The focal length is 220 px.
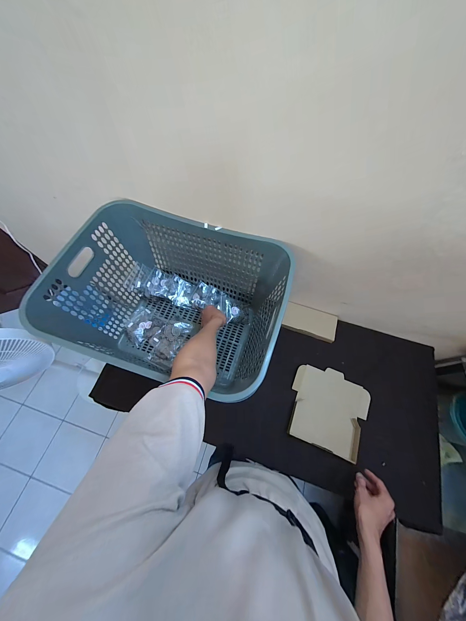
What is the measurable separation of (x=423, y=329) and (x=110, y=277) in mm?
1037

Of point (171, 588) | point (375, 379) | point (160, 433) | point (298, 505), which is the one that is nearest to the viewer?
point (171, 588)

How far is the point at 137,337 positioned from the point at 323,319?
0.703 metres

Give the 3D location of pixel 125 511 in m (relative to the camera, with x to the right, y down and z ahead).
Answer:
(-0.078, 0.147, 0.158)

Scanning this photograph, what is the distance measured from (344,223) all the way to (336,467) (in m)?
0.757

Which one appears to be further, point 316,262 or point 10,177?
point 10,177

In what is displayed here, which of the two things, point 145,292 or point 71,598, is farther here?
point 145,292

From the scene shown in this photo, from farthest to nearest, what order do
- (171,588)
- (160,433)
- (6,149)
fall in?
1. (6,149)
2. (160,433)
3. (171,588)

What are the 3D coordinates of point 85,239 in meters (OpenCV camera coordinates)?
(-0.402, -0.193, 0.590)

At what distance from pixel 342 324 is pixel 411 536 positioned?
823mm

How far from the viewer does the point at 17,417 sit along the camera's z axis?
1496 mm

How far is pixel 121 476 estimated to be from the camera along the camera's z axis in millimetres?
179

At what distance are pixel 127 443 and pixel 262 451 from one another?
0.616 m

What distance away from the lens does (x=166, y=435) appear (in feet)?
0.777

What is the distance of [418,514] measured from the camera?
59.9 cm

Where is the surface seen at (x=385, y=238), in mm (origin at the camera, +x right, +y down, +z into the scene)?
(452, -214, 639)

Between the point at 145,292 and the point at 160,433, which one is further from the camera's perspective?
the point at 145,292

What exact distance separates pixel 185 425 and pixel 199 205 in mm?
670

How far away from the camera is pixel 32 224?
997 mm

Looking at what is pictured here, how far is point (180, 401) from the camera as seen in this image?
0.931 feet

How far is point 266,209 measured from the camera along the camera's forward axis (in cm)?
75.0

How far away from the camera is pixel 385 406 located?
2.346 feet

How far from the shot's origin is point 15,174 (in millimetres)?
907
